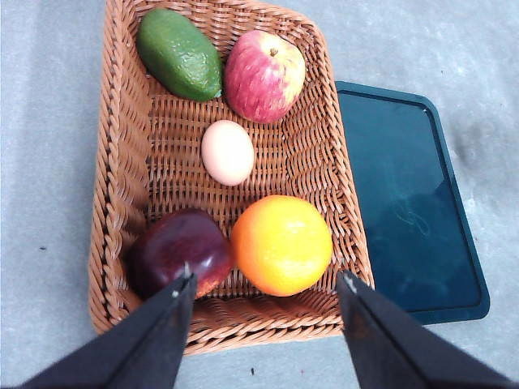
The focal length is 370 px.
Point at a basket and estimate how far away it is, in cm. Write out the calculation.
Position in the image: (150, 176)
Opposite edges: (96, 177), (351, 177)
Apparent size = 351 - 96 = 255 px
Physical size ~ 19.6 cm
Distance from the camera = focal length * physical size / apparent size = 370 * 19.6 / 255 = 28.4 cm
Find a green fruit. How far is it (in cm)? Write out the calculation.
Position in the image: (179, 56)
Opposite edges: (158, 79), (203, 34)
Apparent size = sqrt((203 - 158)**2 + (79 - 34)**2) = 64 px
Physical size ~ 5.4 cm
Distance from the camera = focal length * physical size / apparent size = 370 * 5.4 / 64 = 31.2 cm
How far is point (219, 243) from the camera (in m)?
0.245
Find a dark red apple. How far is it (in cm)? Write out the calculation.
Position in the image: (186, 235)
Opposite edges: (135, 292), (219, 229)
Apparent size = sqrt((219 - 135)**2 + (292 - 229)**2) = 105 px
Physical size ~ 6.9 cm
Distance from the camera = focal length * physical size / apparent size = 370 * 6.9 / 105 = 24.3 cm
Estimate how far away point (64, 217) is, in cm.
28.0
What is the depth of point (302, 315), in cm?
26.2
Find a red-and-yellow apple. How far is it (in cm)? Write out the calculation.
Position in the image: (263, 77)
Opposite edges: (243, 116), (282, 39)
Apparent size = sqrt((282 - 243)**2 + (116 - 39)**2) = 86 px
Physical size ~ 7.4 cm
Distance from the camera = focal length * physical size / apparent size = 370 * 7.4 / 86 = 31.8 cm
